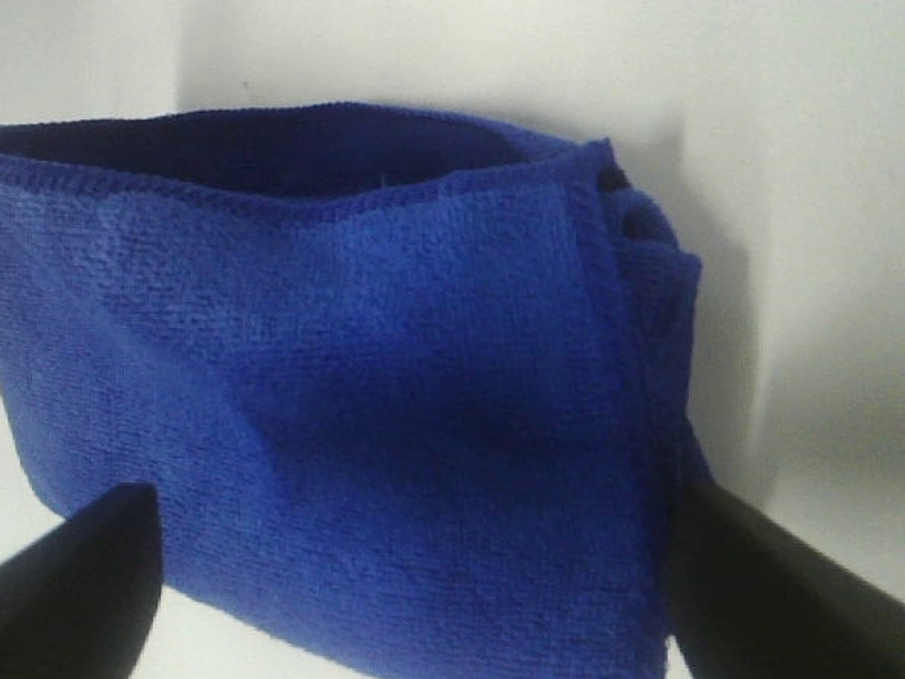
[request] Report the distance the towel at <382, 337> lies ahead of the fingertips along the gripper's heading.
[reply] 1.6 cm
